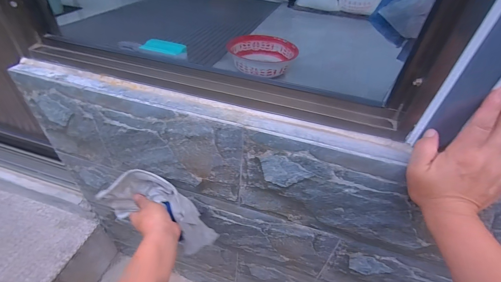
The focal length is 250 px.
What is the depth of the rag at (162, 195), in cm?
49.6
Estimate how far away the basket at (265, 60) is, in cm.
131.8
